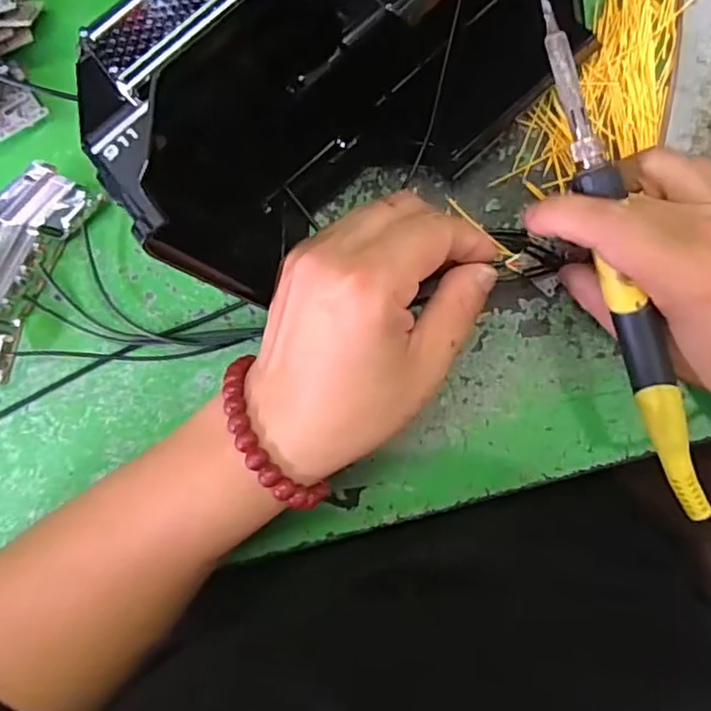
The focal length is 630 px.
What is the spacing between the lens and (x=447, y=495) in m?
0.314

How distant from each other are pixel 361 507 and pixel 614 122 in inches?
8.75

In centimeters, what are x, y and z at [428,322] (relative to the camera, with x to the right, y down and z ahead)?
(3.0, -1.5, 24.2)

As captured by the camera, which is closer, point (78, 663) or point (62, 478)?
point (78, 663)

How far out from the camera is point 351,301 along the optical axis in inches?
8.39

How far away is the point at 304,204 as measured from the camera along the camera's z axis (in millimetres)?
291

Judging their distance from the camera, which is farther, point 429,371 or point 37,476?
point 37,476

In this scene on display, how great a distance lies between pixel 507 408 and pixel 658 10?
0.210m

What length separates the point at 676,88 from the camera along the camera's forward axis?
26.8cm

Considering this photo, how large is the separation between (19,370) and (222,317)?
9.5 centimetres

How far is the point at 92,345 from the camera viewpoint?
0.314m

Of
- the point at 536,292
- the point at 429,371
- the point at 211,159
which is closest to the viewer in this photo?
the point at 429,371

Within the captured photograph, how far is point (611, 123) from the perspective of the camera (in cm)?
28.0

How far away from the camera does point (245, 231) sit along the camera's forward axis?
0.286 m

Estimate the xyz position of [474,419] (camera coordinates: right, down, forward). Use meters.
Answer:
(0.059, 0.028, 0.308)

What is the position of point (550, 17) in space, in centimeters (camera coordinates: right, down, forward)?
(7.7, -13.4, 22.1)

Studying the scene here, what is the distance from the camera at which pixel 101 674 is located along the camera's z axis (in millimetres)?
251

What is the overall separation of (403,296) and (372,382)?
3.2 cm

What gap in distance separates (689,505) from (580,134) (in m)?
0.157

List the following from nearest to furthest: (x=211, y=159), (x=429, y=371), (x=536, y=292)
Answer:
(x=429, y=371), (x=211, y=159), (x=536, y=292)

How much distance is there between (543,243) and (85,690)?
247 millimetres

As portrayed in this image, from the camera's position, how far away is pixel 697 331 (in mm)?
230

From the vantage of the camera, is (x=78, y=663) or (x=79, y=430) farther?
(x=79, y=430)
